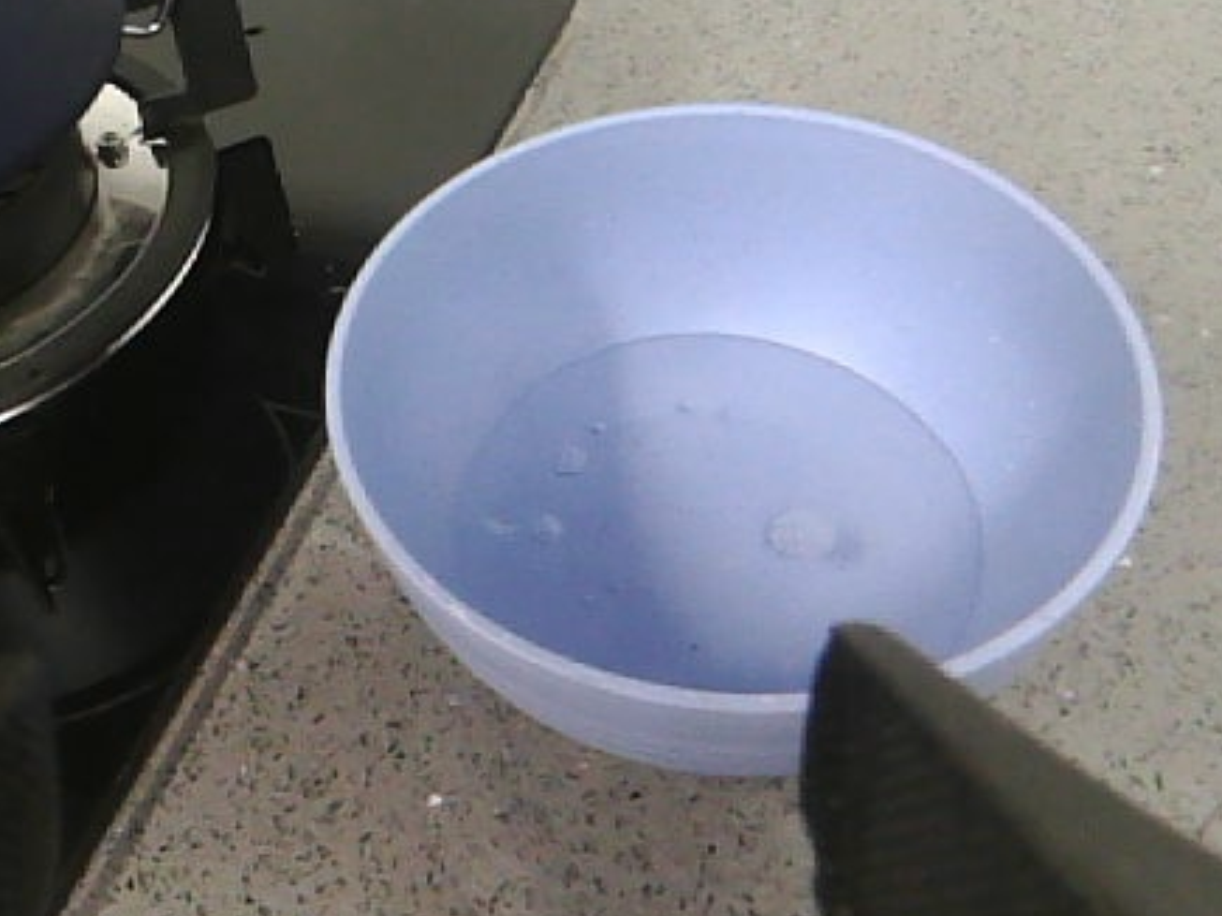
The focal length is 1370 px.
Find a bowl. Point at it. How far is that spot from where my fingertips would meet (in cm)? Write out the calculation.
Where the fingertips would meet: at (445, 737), depth ≈ 11.7 cm
Bowl: at (703, 386), depth ≈ 32.5 cm
Forward = object depth − fingertip depth = 32.5 − 11.7 = 20.8 cm
Right of the fingertips ≈ 6.2 cm
Down from the fingertips ≈ -2.7 cm
Distance = √(forward² + right² + down²) = √(20.8² + 6.2² + (-2.7)²) = 21.9 cm
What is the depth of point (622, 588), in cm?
29.8
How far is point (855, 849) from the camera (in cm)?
10.6
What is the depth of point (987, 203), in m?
0.28
